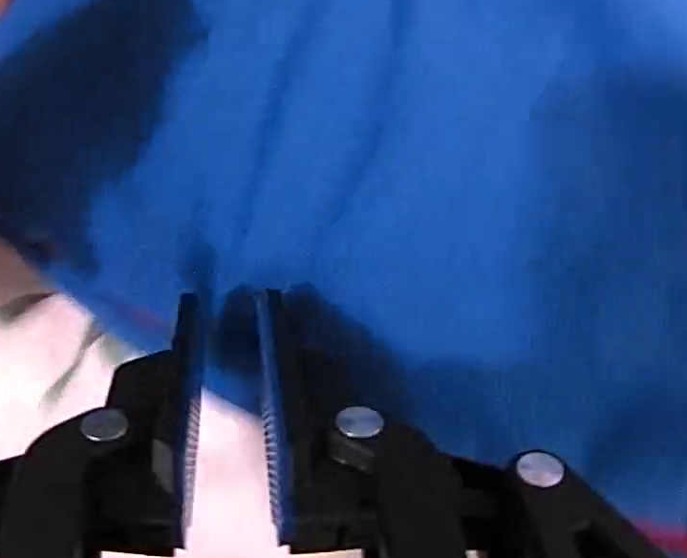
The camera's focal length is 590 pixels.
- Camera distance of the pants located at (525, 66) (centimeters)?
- About 12.6 cm from the camera.
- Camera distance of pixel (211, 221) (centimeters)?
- About 14.2 cm from the camera.
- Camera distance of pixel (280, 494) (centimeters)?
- About 7.5 cm from the camera.
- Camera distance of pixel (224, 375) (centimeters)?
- About 13.5 cm from the camera.
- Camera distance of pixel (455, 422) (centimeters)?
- About 12.1 cm from the camera.
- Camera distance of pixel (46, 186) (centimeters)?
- About 15.5 cm from the camera.
